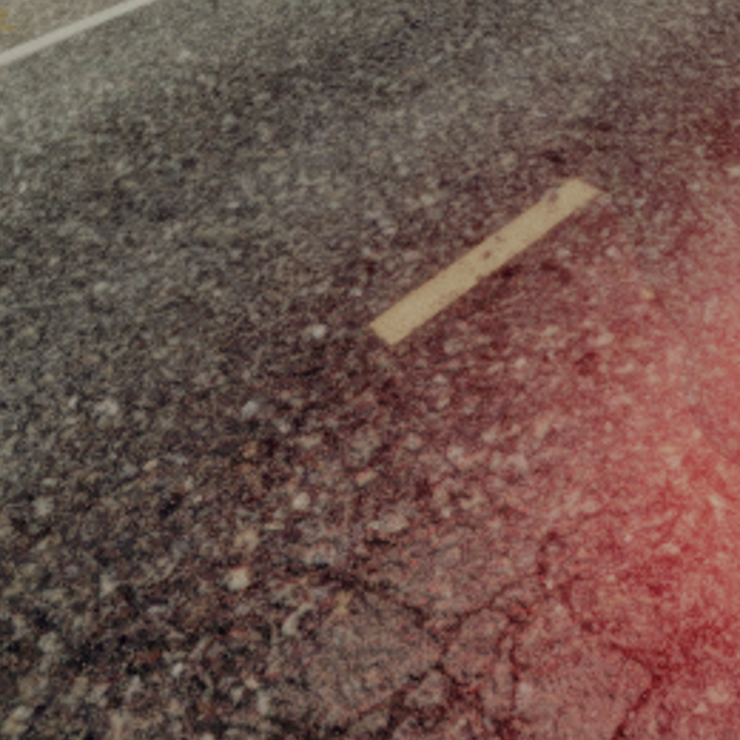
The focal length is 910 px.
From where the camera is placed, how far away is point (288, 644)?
350 cm

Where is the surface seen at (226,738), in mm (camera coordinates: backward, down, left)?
(-3337, 1204, 467)

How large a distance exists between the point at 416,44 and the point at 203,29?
150cm

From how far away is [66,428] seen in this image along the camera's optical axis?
4.12 m

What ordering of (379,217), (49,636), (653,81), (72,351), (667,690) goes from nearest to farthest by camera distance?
1. (667,690)
2. (49,636)
3. (72,351)
4. (379,217)
5. (653,81)

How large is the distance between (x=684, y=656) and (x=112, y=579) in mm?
2134

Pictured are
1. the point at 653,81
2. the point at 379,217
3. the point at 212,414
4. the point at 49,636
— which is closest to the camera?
the point at 49,636

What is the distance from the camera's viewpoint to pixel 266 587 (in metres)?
3.63

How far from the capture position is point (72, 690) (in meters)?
3.47

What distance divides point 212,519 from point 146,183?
7.07ft

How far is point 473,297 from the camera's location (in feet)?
14.4

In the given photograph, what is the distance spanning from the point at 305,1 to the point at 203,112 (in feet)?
4.60

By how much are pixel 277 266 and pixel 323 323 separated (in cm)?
46

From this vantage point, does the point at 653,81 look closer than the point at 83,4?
Yes

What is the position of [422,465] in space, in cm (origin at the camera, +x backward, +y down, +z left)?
(-388, 37, -23)

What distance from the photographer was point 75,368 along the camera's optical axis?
431 centimetres

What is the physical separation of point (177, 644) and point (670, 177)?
334 cm

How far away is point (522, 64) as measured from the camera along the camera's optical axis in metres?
5.53

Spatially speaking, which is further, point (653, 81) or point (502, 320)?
point (653, 81)

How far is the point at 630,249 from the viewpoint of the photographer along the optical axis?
14.8 feet

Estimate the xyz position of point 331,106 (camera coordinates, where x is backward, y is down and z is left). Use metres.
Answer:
(-5.39, -1.62, 0.23)

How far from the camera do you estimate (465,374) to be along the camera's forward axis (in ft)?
13.6

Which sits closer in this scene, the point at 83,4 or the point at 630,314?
the point at 630,314
